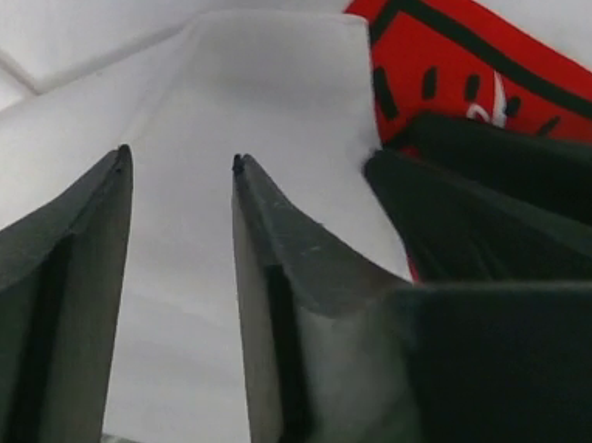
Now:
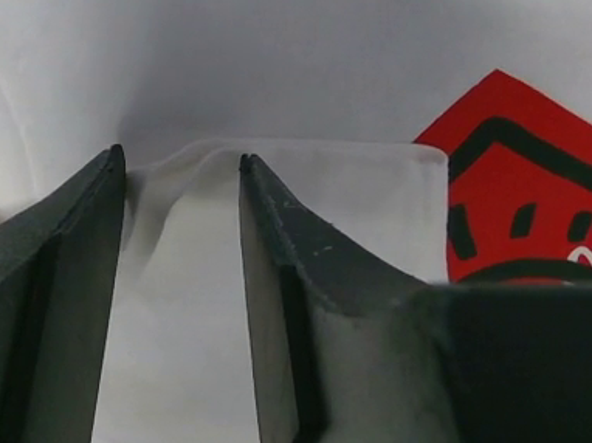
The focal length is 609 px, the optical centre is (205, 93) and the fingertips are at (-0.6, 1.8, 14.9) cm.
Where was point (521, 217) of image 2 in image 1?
[428, 80]
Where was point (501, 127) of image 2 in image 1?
out of view
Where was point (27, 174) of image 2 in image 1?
[54, 43]
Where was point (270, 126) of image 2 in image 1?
out of view
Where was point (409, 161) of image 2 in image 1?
[341, 30]
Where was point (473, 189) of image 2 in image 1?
[388, 54]
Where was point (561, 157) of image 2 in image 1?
[451, 25]
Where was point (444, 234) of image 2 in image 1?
[371, 94]
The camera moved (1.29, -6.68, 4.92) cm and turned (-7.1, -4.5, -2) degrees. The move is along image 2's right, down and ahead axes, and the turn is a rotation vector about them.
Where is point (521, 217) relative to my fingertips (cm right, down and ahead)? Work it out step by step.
Same point in image 1: (428, 80)
Lens distortion: small
Without the rotation = (428, 80) rotated by (7.1, 4.5, 2) degrees = (488, 11)
Parallax in y = 11 − 217 = -206 px
Pixels from centre = 11 − 93 = -82 px
Depth = (focal length × move down − pixels from centre × move ahead) / parallax = (609 × (-6.68) − (-82) × 4.92) / (-206) = (-4068.12 − (-403.44)) / (-206) = -3664.68 / (-206) = 17.8 cm
Right of the camera = (x − centre x) × depth / focal length = (521 − 205) × 17.8 / 609 = 9.2 cm
Down from the camera = (y − centre y) × depth / focal length = (217 − 93) × 17.8 / 609 = 3.6 cm
Offset = (right, down, depth) − fingertips = (9.2, 3.6, 17.8) − (-0.6, 1.8, 14.9) = (9.8, 1.8, 2.9) cm
Between the fingers? no
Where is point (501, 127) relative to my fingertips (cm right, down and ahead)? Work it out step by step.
Same point in image 1: out of view, so can't triangulate
Depth ≈ 15.8 cm
Right of the camera = (x − centre x) × depth / focal length = (501 − 205) × 15.8 / 609 = 7.7 cm
Down from the camera = (y − centre y) × depth / focal length = (127 − 93) × 15.8 / 609 = 0.9 cm
Offset = (right, down, depth) − fingertips = (7.7, 0.9, 15.8) − (-0.6, 1.8, 14.9) = (8.3, -0.9, 0.9) cm
Between the fingers? no
